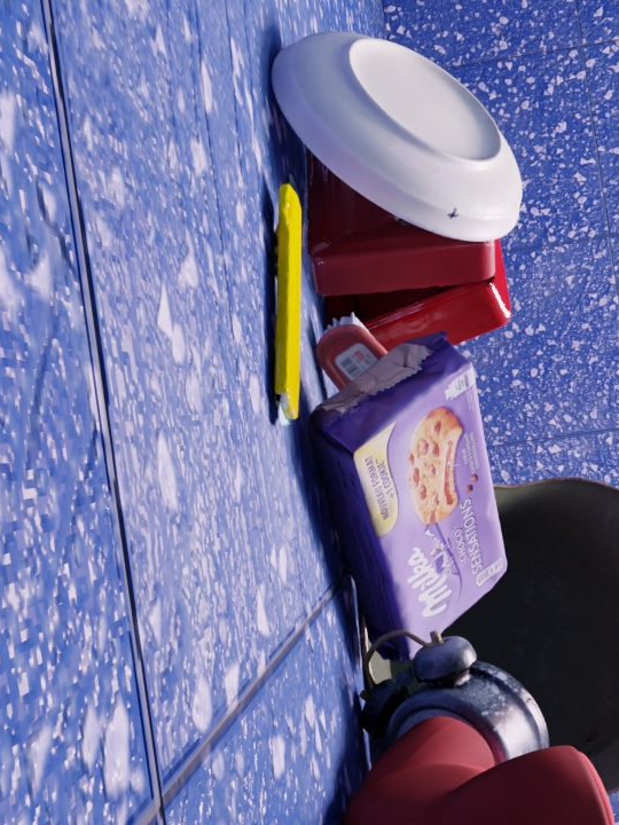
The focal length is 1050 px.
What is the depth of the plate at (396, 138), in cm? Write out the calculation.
Opposite edges: (278, 54), (519, 215)
True size across the line of sight ≈ 18.2 cm
Size in pixels = √((519 − 278)² + (215 − 54)²) = 290 px
Depth = focal length × true size / size in pixels = 1050 × 18.2 / 290 = 65.9 cm
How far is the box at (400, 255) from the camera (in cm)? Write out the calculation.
Opposite edges: (307, 226), (509, 320)
True size across the line of sight ≈ 15.9 cm
Size in pixels = √((509 − 307)² + (320 − 226)²) = 223 px
Depth = focal length × true size / size in pixels = 1050 × 15.9 / 223 = 74.9 cm
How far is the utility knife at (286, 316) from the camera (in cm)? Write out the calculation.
Opposite edges: (290, 183), (286, 419)
True size across the line of sight ≈ 11.8 cm
Size in pixels = √((290 − 286)² + (419 − 183)²) = 236 px
Depth = focal length × true size / size in pixels = 1050 × 11.8 / 236 = 52.5 cm
